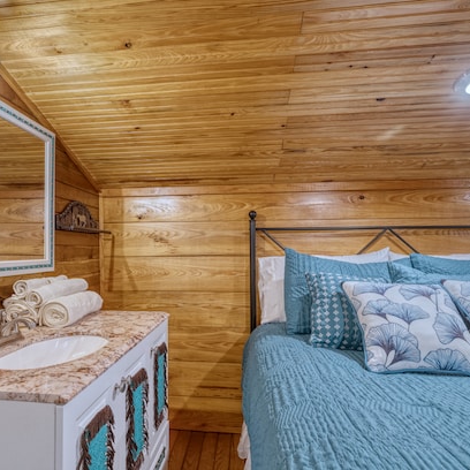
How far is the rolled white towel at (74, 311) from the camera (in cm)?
134.7
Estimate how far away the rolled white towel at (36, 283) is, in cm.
145.9
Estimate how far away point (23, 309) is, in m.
1.34
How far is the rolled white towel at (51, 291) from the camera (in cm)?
143.3
